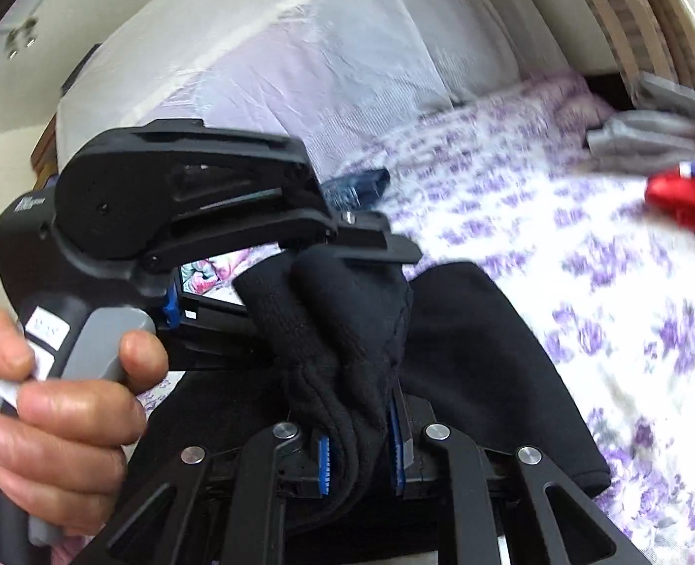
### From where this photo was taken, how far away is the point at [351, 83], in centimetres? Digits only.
69.8

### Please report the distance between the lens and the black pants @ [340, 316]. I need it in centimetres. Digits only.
9.8

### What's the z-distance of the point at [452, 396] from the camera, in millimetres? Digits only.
122

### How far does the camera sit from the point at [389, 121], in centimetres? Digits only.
73.4

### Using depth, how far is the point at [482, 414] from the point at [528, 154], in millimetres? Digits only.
559

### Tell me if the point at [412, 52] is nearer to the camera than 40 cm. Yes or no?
No.

